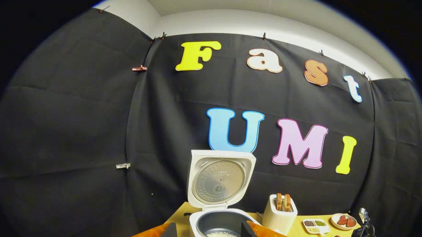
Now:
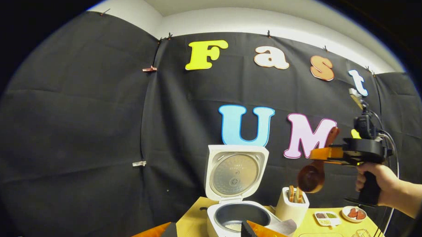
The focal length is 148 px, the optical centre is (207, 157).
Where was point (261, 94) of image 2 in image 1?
[251, 98]
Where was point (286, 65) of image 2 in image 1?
[279, 69]
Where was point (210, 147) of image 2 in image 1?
[193, 152]
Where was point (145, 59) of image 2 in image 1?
[136, 58]
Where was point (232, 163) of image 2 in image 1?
[216, 169]
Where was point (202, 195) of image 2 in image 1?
[186, 201]
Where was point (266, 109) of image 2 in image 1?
[255, 114]
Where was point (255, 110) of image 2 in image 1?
[244, 114]
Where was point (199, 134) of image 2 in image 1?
[185, 137]
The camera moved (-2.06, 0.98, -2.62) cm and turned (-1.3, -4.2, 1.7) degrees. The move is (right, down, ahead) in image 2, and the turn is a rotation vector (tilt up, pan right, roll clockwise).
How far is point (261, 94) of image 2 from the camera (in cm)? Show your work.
Same point in image 1: (251, 98)
Lens distortion: too large to triangulate
Depth by eye ≈ 76.3 cm
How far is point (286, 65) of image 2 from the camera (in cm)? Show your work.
Same point in image 1: (279, 69)
Lens distortion: too large to triangulate
Depth by eye ≈ 67.5 cm
